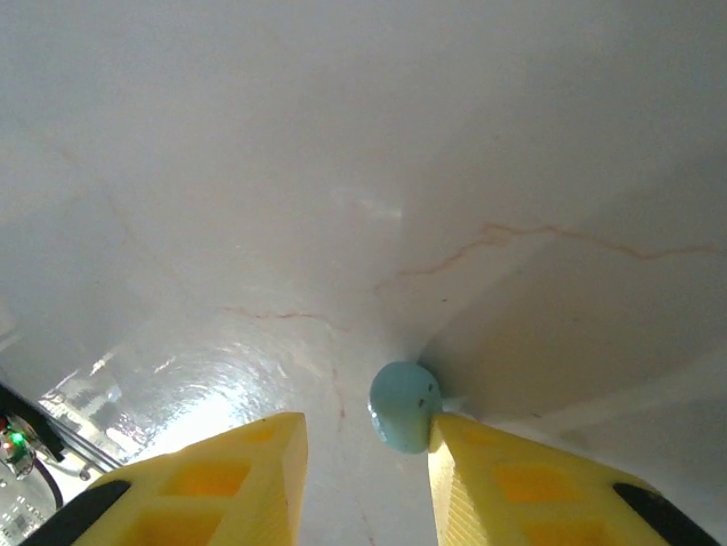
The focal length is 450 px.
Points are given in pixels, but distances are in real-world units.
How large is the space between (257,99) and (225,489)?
0.216 ft

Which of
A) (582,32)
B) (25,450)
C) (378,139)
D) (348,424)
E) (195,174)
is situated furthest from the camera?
(25,450)

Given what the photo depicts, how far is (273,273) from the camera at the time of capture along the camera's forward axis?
0.105 metres

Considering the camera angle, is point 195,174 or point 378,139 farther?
point 195,174

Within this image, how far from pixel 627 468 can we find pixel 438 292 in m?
0.049

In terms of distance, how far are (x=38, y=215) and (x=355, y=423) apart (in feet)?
0.428

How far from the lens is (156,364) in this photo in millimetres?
175

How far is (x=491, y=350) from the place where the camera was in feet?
0.278

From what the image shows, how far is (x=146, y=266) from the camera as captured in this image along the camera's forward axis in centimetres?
13.4

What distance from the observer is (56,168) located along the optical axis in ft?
0.422

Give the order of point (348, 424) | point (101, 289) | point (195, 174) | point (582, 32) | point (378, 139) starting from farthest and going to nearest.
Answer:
point (101, 289) → point (348, 424) → point (195, 174) → point (378, 139) → point (582, 32)

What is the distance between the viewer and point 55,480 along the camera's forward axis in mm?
470

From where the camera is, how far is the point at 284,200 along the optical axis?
90mm

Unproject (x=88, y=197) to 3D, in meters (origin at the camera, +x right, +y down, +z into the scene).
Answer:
(-0.080, -0.022, 0.129)

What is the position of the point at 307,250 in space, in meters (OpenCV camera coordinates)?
(-0.012, -0.005, 0.095)

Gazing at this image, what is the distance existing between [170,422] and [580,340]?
19.3 centimetres

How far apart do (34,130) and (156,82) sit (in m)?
0.061

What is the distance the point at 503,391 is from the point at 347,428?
55 millimetres

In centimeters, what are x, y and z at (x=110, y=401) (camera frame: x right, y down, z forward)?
(-13.7, 7.0, 24.0)

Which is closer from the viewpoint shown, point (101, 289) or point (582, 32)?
point (582, 32)

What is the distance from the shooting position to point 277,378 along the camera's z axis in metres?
0.132

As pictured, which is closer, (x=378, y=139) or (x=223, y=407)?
(x=378, y=139)

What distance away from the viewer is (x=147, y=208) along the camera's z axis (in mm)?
116
